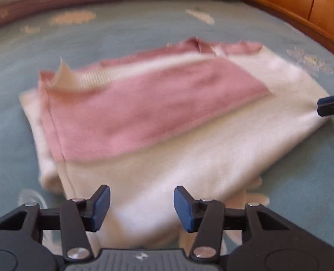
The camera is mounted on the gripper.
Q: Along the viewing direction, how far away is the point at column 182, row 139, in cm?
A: Depth: 22.2 cm.
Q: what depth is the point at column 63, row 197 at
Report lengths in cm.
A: About 17.1 cm.
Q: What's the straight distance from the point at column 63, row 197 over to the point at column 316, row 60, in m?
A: It's about 0.732 m.
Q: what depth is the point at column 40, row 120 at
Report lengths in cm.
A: I'd say 21.0 cm.
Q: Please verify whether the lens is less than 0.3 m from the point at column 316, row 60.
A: no
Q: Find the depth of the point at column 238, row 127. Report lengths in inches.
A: Estimated at 9.5 in.
